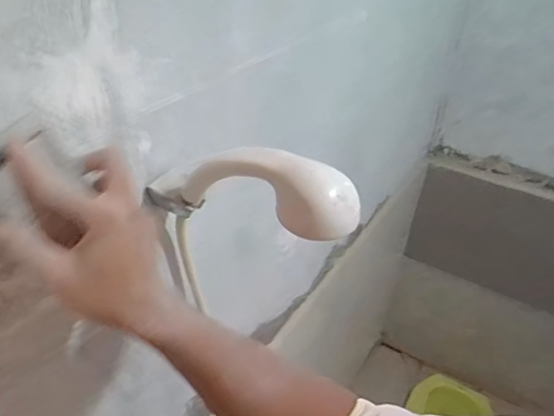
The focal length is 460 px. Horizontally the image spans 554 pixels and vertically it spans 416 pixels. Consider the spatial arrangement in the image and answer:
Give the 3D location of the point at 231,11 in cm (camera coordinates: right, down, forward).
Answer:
(-5.1, -21.8, 50.2)

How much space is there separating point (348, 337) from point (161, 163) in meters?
1.908

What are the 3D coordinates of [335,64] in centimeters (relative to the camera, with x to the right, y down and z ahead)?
(20.6, -51.2, 163.3)

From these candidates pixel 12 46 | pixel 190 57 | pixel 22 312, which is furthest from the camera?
pixel 190 57

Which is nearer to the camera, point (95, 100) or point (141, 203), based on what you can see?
point (95, 100)

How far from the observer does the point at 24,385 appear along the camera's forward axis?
452mm

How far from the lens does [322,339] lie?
224.4 centimetres

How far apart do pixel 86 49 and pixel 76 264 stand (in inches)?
6.82

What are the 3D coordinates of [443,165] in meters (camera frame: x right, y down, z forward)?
(0.568, -0.146, 1.598)

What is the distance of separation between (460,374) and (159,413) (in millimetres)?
1807

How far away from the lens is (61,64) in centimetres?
35.3

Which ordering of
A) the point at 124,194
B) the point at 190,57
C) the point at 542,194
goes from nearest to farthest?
the point at 124,194, the point at 190,57, the point at 542,194

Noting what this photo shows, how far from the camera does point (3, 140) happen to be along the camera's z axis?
0.330 meters

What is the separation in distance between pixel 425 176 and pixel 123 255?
148.3cm

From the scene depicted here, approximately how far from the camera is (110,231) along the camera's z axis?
35.4cm

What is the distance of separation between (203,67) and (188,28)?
5.1cm

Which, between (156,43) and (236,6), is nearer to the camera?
(156,43)

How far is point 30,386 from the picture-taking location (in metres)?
0.459

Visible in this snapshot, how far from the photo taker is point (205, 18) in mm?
476

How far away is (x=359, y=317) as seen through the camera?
2.191 m

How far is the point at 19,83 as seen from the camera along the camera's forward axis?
33.3 centimetres

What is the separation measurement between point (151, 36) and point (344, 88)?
1332mm

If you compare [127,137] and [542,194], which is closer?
[127,137]
